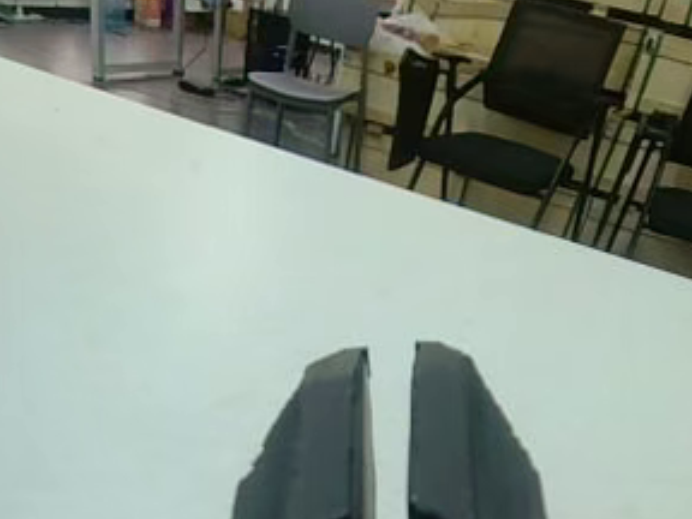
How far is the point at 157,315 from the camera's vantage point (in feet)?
1.258

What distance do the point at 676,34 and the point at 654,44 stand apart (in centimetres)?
9.8

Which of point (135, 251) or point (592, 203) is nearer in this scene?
point (135, 251)

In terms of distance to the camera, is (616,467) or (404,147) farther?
(404,147)

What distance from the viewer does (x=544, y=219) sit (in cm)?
286.1

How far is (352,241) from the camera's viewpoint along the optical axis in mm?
550

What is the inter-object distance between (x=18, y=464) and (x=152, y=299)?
15.8 cm

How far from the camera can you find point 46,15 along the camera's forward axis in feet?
17.084

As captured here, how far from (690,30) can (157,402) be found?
9.729ft

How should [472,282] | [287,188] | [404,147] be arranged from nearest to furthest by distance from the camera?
1. [472,282]
2. [287,188]
3. [404,147]

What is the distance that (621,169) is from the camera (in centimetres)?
273.0

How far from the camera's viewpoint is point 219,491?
25.8 centimetres

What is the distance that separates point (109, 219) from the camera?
504 millimetres

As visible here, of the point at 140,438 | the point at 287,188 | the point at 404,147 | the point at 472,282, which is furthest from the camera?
the point at 404,147

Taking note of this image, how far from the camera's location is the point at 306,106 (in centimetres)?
288.4

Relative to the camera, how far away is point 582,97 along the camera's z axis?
2.680m

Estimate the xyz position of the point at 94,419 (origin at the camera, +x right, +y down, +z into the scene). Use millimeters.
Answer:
(-102, 65, 288)

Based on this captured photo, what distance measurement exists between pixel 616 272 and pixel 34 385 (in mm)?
464

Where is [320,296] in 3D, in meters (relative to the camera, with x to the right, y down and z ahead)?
(-0.016, 0.023, 0.449)

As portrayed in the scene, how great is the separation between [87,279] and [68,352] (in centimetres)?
8.2

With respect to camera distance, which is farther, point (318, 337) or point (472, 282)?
point (472, 282)

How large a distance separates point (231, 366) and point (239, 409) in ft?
0.128

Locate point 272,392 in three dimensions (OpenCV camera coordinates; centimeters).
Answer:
(-3.5, 6.2, 33.1)
